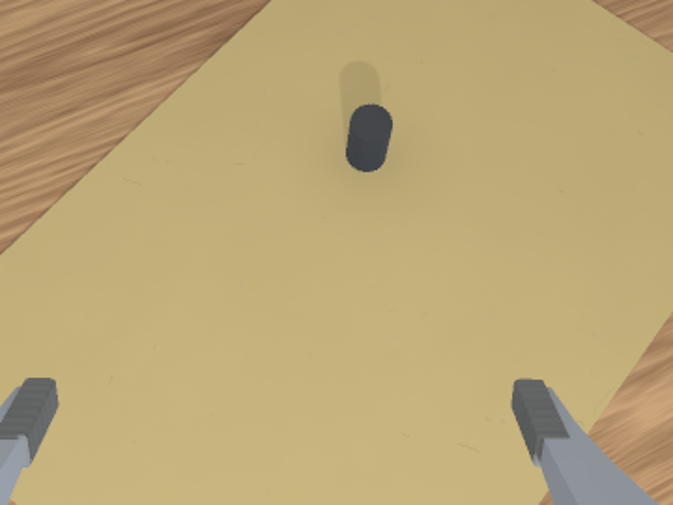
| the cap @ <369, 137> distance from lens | 41cm |
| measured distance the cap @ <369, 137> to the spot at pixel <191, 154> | 9cm |
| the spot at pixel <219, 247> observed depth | 42cm |
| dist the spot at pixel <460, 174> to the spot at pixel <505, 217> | 3cm |
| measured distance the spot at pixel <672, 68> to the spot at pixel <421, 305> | 20cm |
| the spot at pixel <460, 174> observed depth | 44cm |
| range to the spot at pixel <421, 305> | 41cm |
